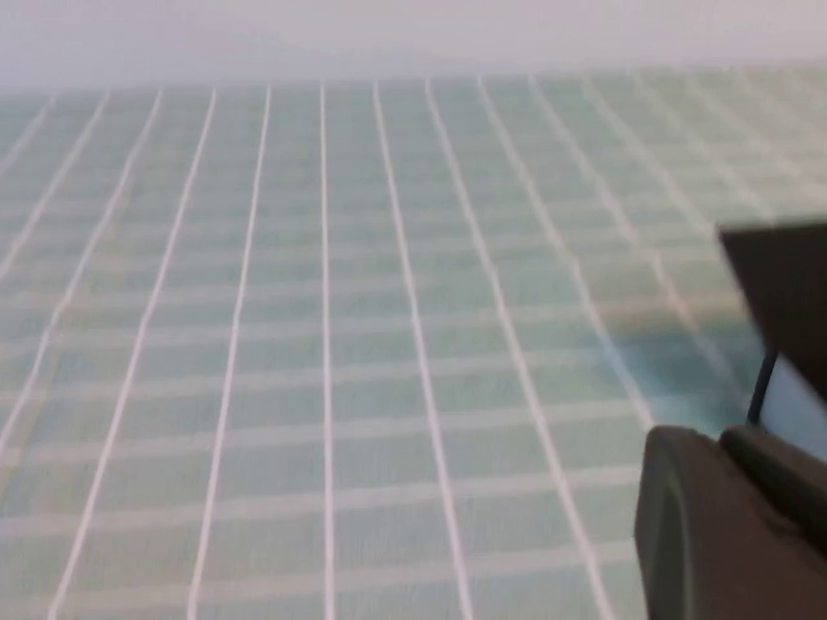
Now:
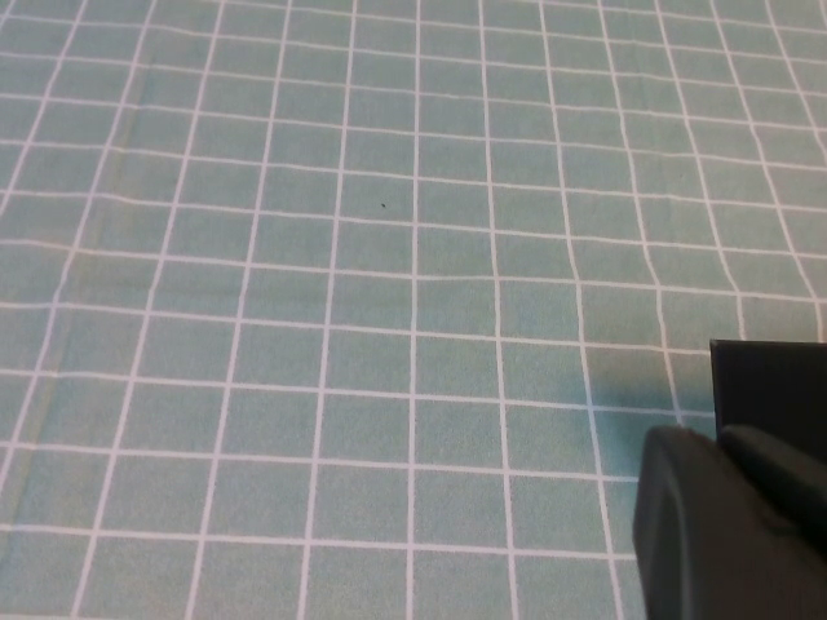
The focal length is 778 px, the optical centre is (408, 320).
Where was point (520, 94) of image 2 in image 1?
[484, 153]
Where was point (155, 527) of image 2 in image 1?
[154, 510]
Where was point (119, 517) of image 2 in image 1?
[113, 506]
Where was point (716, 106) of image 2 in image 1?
[667, 137]
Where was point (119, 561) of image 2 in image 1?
[113, 546]
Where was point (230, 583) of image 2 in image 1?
[244, 548]
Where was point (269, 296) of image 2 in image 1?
[264, 312]
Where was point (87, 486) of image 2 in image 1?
[76, 484]
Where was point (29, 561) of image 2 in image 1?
[8, 559]
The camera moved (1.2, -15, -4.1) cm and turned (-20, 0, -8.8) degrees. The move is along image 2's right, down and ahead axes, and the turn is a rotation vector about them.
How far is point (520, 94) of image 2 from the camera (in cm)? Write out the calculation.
Match in image 1: (484, 153)
Lens distortion: small
Corrected for the turn = (484, 153) rotated by (20, 0, 8.8) degrees = (547, -150)
Shift in y = -150 - 94 = -244 px
Pixels from centre = -150 - 320 = -470 px
Depth = (focal length * move down - pixels from centre * move ahead) / shift = (778 * (-15) - (-470) * (-4.1)) / (-244) = (-11670 - 1927) / (-244) = -13597 / (-244) = 55.7 cm
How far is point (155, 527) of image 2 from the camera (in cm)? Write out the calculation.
Match in image 1: (154, 510)
Lens distortion: small
Corrected for the turn = (154, 510) rotated by (20, 0, 8.8) degrees = (153, 195)
Shift in y = 195 - 527 = -332 px
Pixels from centre = 195 - 320 = -125 px
Depth = (focal length * move down - pixels from centre * move ahead) / shift = (778 * (-15) - (-125) * (-4.1)) / (-332) = (-11670 - 512.5) / (-332) = -12182.5 / (-332) = 36.7 cm
